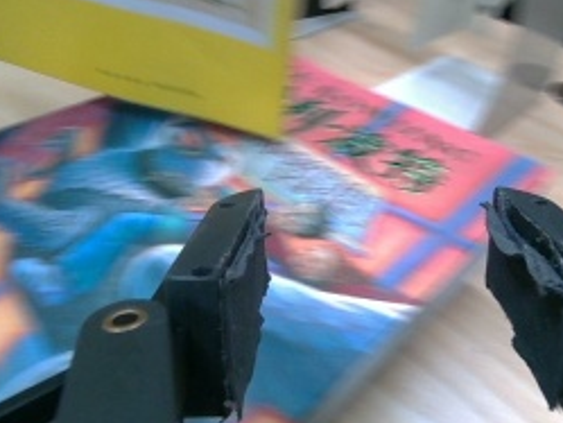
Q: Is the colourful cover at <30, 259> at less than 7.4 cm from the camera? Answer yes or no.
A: No
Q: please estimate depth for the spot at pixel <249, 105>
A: Around 19.6 cm
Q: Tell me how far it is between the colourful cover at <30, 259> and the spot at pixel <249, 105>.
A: Around 9.3 cm
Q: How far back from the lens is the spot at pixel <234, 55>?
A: Around 18.6 cm
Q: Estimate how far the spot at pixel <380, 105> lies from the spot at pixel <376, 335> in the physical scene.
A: Around 12.3 cm
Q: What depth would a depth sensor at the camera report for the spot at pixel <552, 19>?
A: Around 26.1 cm
